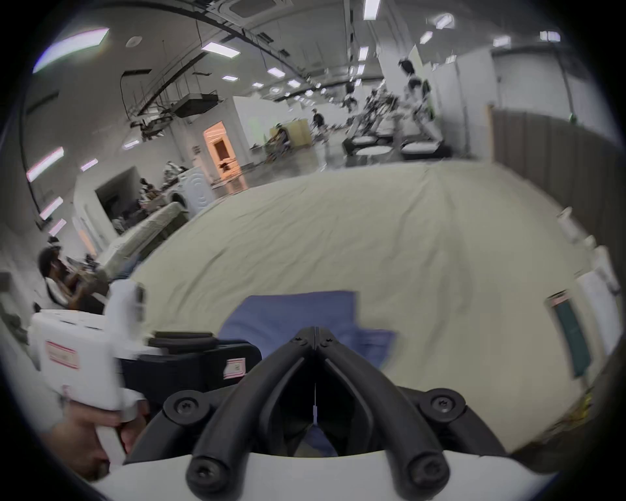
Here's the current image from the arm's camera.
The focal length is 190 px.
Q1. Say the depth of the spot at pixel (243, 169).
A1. 6889 millimeters

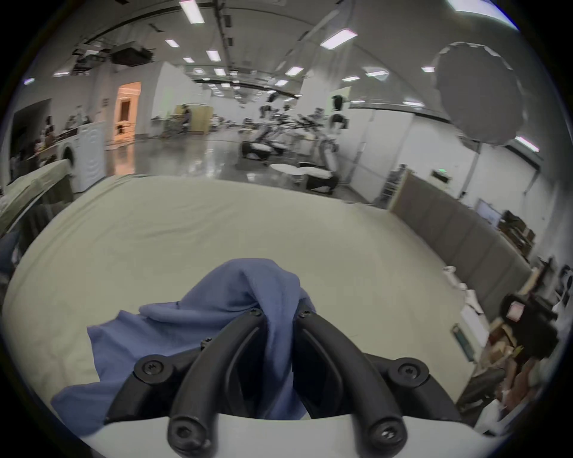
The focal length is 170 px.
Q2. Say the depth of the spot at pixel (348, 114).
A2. 3356 millimeters

